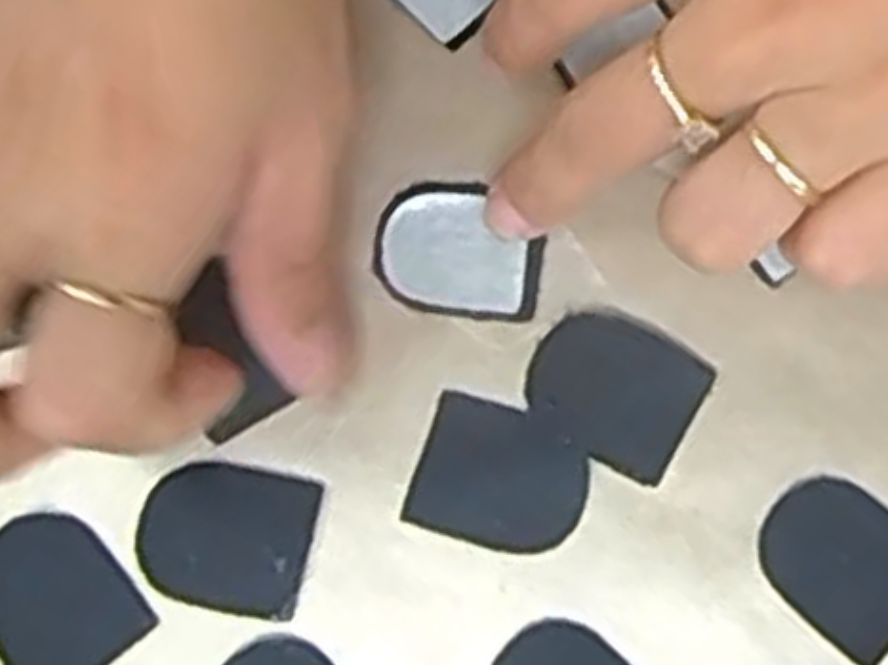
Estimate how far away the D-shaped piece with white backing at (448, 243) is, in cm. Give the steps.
Endpoints: (372, 252), (544, 252)
Physical size ~ 3.6 cm
Size in the image = 544 - 372 = 172 px
Focal length ~ 1340 px
Depth = focal length * physical size / size in the image = 1340 * 3.6 / 172 = 28.0 cm
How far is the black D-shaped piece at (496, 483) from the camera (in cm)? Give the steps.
Endpoints: (421, 454), (586, 503)
Physical size ~ 3.5 cm
Size in the image = sqrt((586 - 421)**2 + (503 - 454)**2) = 172 px
Depth = focal length * physical size / size in the image = 1340 * 3.5 / 172 = 27.3 cm
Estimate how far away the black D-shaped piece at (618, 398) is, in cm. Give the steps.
Endpoints: (537, 344), (689, 429)
Physical size ~ 3.5 cm
Size in the image = sqrt((689 - 537)**2 + (429 - 344)**2) = 174 px
Depth = focal length * physical size / size in the image = 1340 * 3.5 / 174 = 27.0 cm
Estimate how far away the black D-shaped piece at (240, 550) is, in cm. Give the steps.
Endpoints: (137, 521), (309, 557)
Physical size ~ 3.5 cm
Size in the image = sqrt((309 - 137)**2 + (557 - 521)**2) = 176 px
Depth = focal length * physical size / size in the image = 1340 * 3.5 / 176 = 26.6 cm
